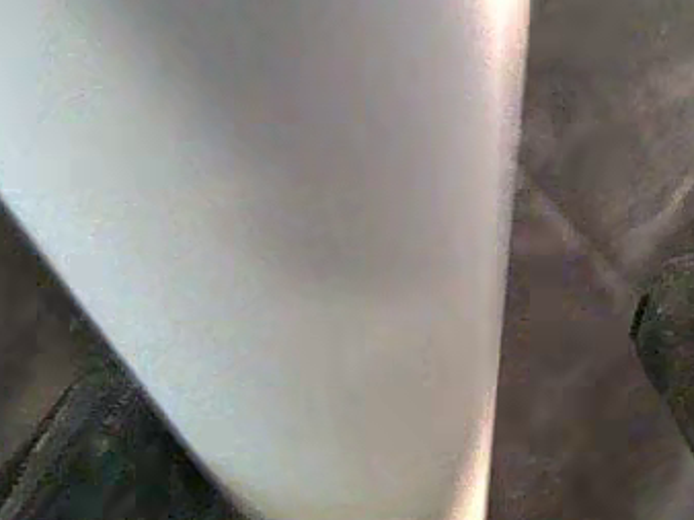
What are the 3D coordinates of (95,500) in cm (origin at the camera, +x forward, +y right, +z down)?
(6.8, -2.0, 1.9)

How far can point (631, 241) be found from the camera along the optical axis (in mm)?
273

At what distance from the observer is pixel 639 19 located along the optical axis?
0.331 metres

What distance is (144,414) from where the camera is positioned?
0.069m

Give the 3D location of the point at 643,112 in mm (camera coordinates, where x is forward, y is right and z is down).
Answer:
(305, 110, -55)

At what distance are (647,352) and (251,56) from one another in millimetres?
68

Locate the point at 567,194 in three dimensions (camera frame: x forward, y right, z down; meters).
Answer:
(0.284, 0.076, -0.023)

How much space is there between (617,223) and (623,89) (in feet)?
0.207

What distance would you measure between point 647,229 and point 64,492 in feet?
0.803

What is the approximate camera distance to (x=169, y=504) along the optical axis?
0.075m

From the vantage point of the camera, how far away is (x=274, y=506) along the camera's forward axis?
3.05 inches

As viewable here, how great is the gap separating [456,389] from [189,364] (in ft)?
0.075

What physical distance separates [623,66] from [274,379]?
289mm

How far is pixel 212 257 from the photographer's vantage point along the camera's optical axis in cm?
5.7

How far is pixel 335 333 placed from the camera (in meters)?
0.061

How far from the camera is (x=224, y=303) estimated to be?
5.9 cm

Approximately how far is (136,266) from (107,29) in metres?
0.017

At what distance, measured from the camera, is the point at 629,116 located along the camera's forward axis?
0.996ft
